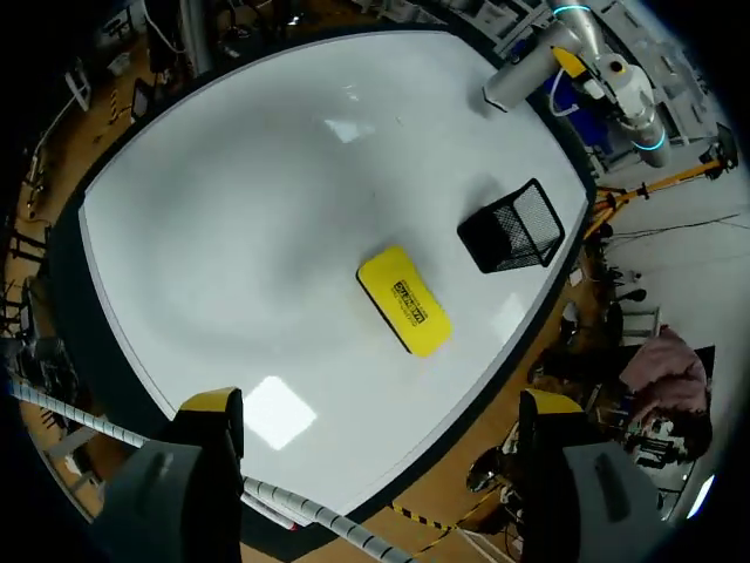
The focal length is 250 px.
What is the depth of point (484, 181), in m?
0.316
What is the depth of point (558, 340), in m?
1.472
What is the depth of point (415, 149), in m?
0.285
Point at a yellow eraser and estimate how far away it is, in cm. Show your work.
Location: (389, 278)
Endpoints: (375, 257), (438, 347)
Apparent span = √((438 - 375)² + (347 - 257)²) = 110 px
Actual span ≈ 11.0 cm
Depth = focal length × actual span / apparent span = 250 × 11.0 / 110 = 25.0 cm
